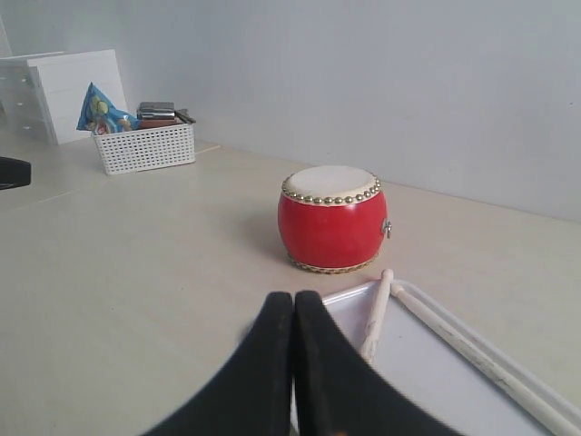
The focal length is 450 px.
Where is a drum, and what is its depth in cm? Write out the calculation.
Pixel: (333, 224)
Endpoints: (278, 219), (387, 219)
Apparent size = 387 - 278 = 109 px
True size ~ 13.4 cm
Depth = focal length * true size / apparent size = 450 * 13.4 / 109 = 55.3 cm
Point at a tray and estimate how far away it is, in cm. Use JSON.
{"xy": [414, 359], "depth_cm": 40.7}
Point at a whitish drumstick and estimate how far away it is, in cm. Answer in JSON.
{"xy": [523, 395], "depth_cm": 35.7}
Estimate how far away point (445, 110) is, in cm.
70.7
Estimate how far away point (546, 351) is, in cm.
41.0
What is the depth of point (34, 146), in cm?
132.6
